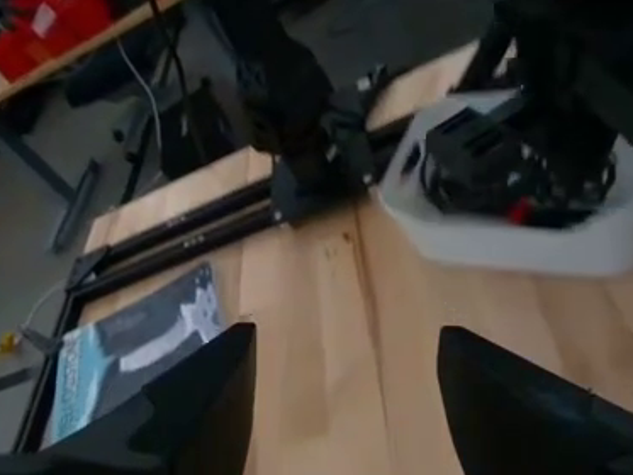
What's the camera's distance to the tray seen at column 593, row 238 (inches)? Approx. 15.2 inches.
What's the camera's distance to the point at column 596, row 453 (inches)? Approx. 2.4 inches.
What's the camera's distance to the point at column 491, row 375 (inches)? Approx. 3.2 inches.
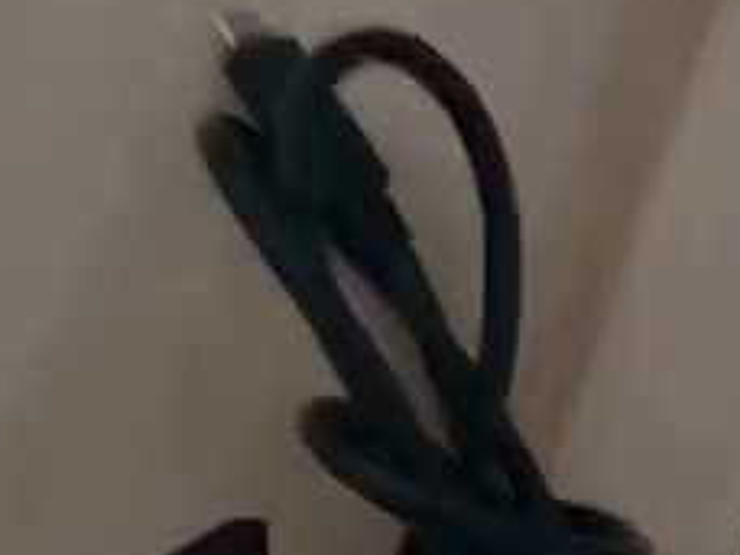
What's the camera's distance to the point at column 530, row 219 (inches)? Approx. 6.8 inches.
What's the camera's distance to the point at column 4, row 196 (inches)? Approx. 6.3 inches.
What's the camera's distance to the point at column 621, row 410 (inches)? Approx. 6.8 inches.
